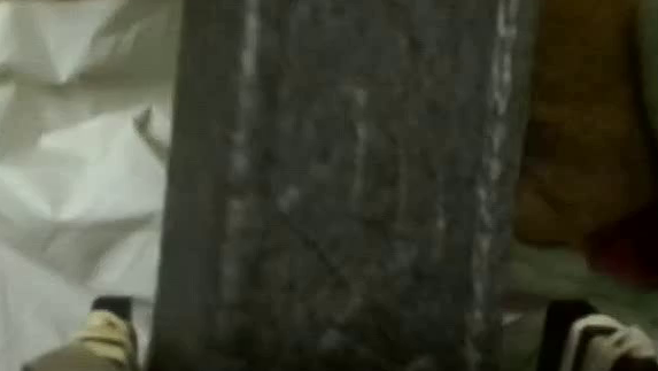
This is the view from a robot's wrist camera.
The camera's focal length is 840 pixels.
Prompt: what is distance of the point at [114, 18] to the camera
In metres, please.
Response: roughly 0.147 m

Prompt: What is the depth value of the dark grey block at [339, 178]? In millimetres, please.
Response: roughly 126 mm

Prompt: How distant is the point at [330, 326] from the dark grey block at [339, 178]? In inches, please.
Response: roughly 0.9 in

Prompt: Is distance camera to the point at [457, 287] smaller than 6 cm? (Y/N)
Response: N

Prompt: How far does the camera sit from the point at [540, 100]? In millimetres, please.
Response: roughly 166 mm

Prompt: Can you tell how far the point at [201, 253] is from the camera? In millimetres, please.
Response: roughly 121 mm

